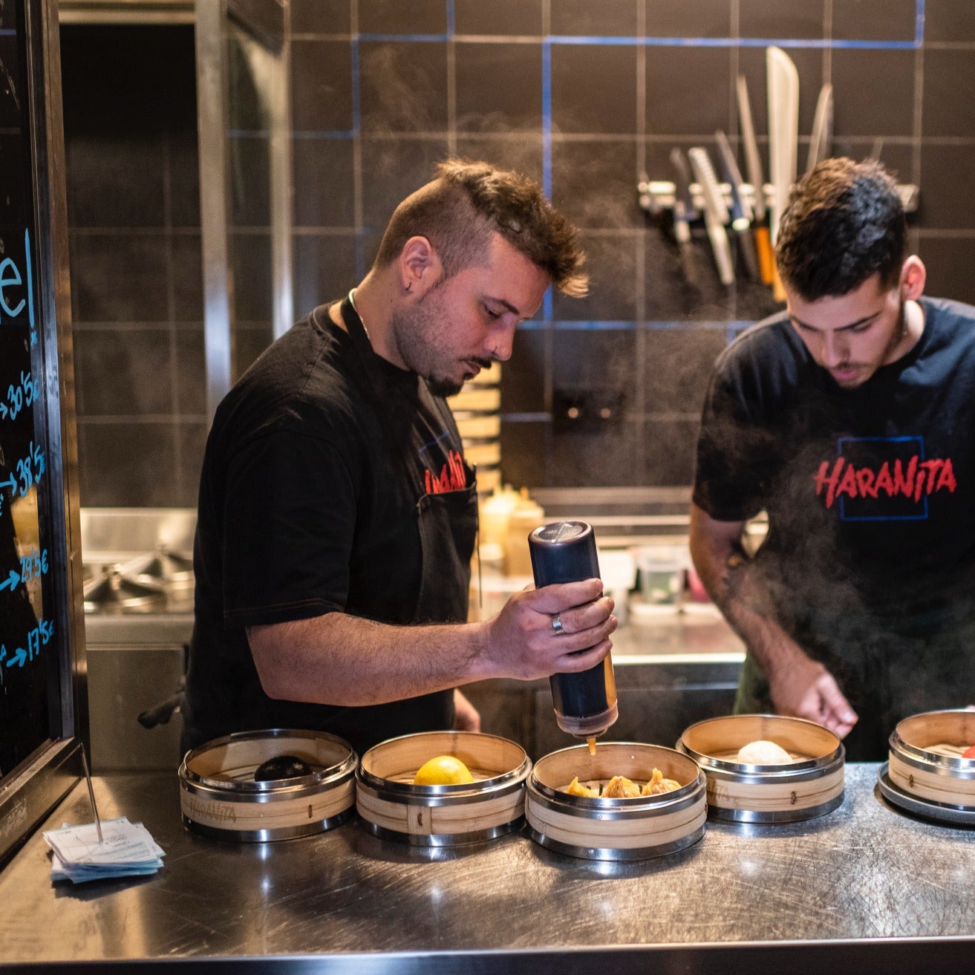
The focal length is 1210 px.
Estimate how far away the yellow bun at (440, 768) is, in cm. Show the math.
Opposite edges: (414, 779), (473, 777)
Physical span ≈ 7.9 cm
Span in the image = √((473 − 414)² + (779 − 777)²) = 59 px
Depth = focal length × physical span ÷ span in the image = 1210 × 7.9 ÷ 59 = 162.0 cm
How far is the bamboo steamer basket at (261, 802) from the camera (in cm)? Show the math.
Opposite edges: (179, 785), (355, 785)
Physical span ≈ 22.8 cm
Span in the image = 355 − 179 = 176 px
Depth = focal length × physical span ÷ span in the image = 1210 × 22.8 ÷ 176 = 156.8 cm
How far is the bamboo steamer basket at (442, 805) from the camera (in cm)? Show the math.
Opposite edges: (355, 788), (525, 788)
Physical span ≈ 21.8 cm
Span in the image = 525 − 355 = 170 px
Depth = focal length × physical span ÷ span in the image = 1210 × 21.8 ÷ 170 = 155.2 cm
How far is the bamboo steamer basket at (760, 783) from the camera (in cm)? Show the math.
Opposite edges: (676, 749), (843, 749)
Physical span ≈ 22.5 cm
Span in the image = 843 − 676 = 167 px
Depth = focal length × physical span ÷ span in the image = 1210 × 22.5 ÷ 167 = 163.0 cm
